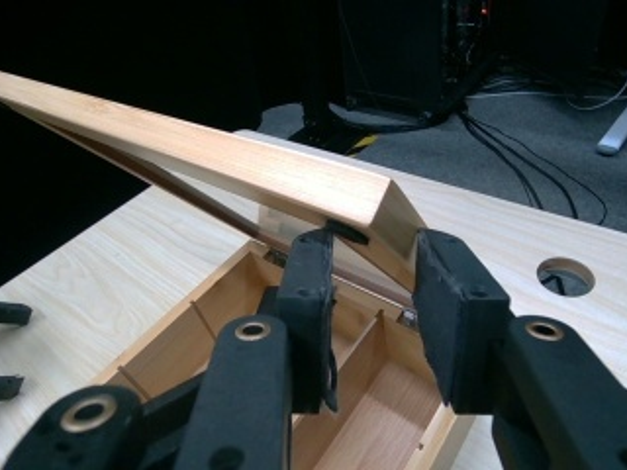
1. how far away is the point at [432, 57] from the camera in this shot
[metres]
Measured from the camera, the point at [432, 57] is 1.601 metres away.
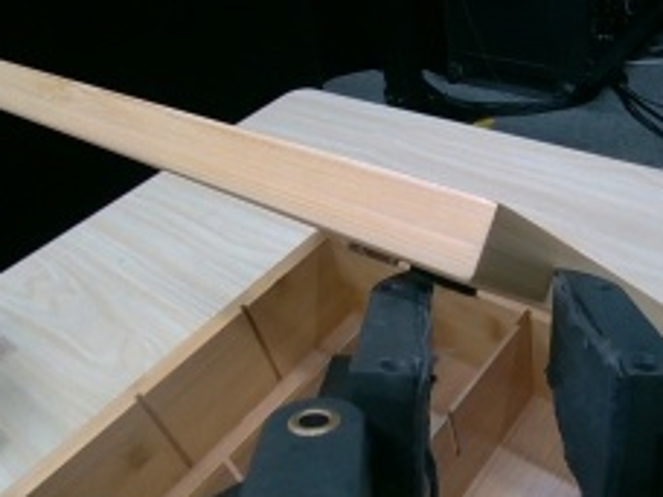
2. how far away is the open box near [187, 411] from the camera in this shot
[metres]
Measured from the camera, the open box near [187, 411] is 0.350 metres away.
